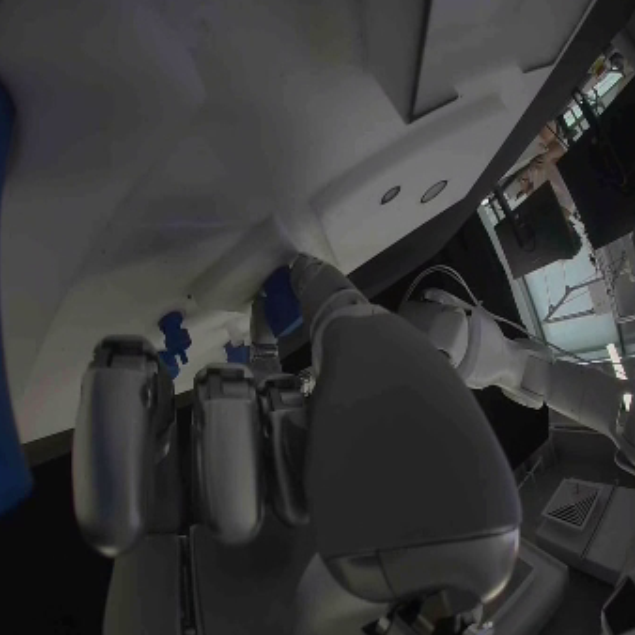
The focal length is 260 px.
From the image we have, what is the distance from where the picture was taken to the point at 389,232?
20.7cm

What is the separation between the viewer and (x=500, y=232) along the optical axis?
1.244 meters

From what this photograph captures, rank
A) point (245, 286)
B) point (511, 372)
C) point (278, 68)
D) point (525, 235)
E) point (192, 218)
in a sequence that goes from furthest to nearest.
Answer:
point (525, 235) > point (511, 372) > point (245, 286) > point (192, 218) > point (278, 68)

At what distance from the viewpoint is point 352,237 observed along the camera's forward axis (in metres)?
0.166

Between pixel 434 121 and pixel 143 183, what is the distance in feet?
0.401

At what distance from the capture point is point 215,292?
0.116 m

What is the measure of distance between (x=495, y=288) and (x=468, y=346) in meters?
1.025

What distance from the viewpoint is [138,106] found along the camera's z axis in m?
0.030

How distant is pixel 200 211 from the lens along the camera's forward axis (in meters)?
0.076

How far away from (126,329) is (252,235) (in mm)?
72

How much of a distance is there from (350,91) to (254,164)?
0.113ft

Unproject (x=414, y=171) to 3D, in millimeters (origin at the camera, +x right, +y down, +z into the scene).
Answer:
(51, -63, 123)

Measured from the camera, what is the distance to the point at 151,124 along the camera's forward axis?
0.034m

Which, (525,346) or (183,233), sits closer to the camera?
(183,233)

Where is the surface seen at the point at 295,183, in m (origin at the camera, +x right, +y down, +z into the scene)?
(-0.008, -0.042, 0.094)

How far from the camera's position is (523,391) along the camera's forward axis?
1.300 feet

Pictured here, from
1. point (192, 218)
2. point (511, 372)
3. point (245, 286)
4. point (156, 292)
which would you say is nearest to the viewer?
point (192, 218)

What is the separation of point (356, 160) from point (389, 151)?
0.019 m

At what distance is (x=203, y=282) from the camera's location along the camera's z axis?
0.373 ft

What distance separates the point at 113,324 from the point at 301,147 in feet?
0.323

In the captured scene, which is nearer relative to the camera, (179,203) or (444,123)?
(179,203)

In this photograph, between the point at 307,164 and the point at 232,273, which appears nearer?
the point at 307,164

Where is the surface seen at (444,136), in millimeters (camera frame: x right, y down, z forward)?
(62, -74, 105)
